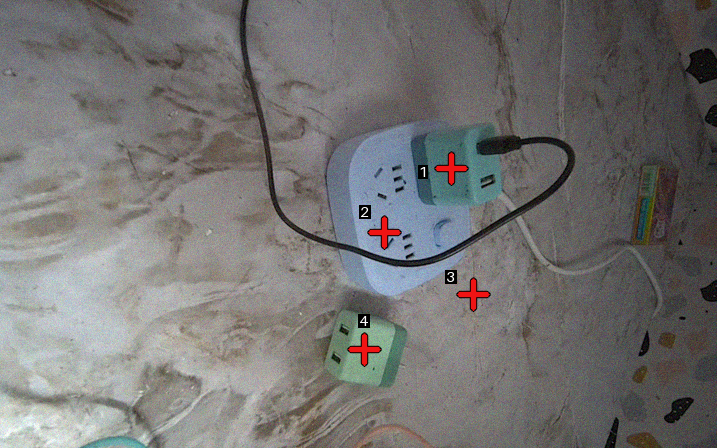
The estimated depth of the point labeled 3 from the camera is 36cm.
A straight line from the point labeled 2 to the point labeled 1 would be 5cm long.
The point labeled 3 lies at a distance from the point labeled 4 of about 14cm.
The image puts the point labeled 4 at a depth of 26cm.
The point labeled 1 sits 24cm from the camera.
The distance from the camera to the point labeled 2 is 26cm.
